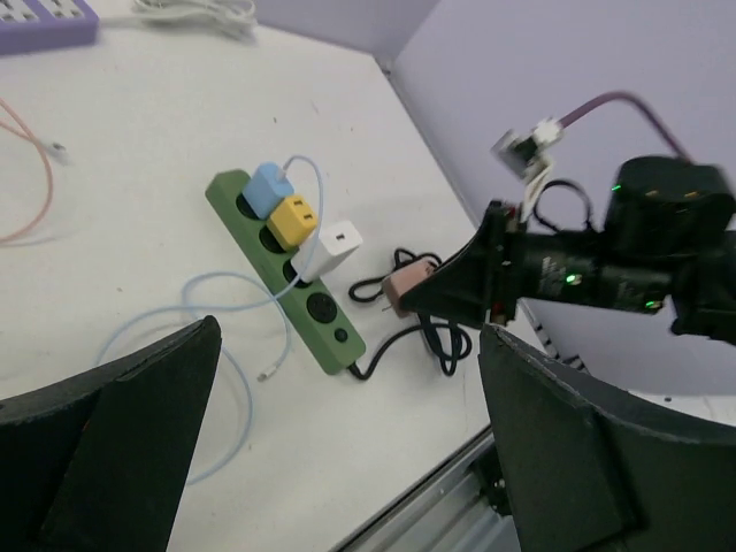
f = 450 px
Which of the white plug @ (338, 240) or the green power strip survives longer if the picture is cropped upward from its bottom? -> the white plug
Treated as a south-up map, would the blue plug @ (267, 189) lie to the north of the green power strip? -> no
Scanning the gripper right-to-left across the camera view, does it line up with the blue plug @ (267, 189) before or after crossing where it is now? -> after
